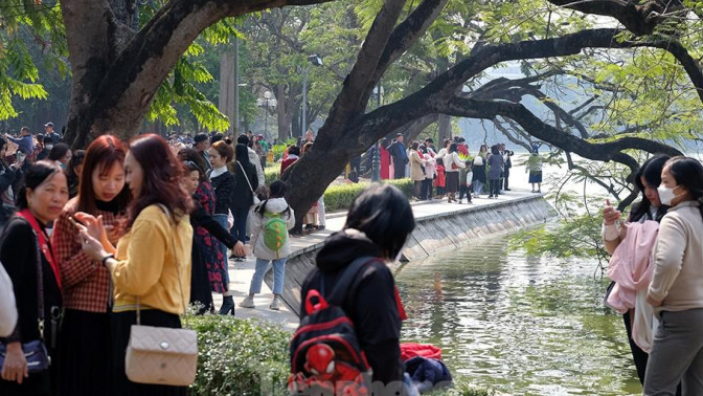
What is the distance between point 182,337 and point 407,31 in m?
12.1

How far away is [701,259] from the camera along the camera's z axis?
591cm

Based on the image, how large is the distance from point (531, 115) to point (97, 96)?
7.08m

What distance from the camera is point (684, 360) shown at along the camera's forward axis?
594 centimetres

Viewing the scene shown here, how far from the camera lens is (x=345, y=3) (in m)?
41.0

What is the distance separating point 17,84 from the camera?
52.2ft

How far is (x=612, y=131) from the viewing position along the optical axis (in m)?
15.6

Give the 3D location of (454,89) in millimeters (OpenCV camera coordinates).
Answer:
(1462, -1536, 16336)

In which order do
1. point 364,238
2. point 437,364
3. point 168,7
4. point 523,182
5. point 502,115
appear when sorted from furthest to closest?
point 523,182, point 502,115, point 168,7, point 437,364, point 364,238

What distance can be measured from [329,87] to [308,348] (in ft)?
146

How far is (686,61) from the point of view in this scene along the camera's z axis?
38.1ft

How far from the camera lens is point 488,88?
1356 inches

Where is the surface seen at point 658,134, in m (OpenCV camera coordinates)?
(3.81, -0.78, 14.27)

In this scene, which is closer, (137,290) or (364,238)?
(364,238)

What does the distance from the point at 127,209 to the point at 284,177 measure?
11.9 metres

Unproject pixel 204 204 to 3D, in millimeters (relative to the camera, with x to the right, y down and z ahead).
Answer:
(-1197, 55, 9377)

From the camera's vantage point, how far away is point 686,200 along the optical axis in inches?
234

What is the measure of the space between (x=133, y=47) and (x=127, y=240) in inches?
241

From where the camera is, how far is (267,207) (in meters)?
12.0

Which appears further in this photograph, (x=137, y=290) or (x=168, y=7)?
(x=168, y=7)

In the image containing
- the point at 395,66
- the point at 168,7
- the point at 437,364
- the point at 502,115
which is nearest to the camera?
the point at 437,364

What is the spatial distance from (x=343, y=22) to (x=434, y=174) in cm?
1393

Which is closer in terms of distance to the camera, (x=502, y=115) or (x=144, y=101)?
(x=144, y=101)
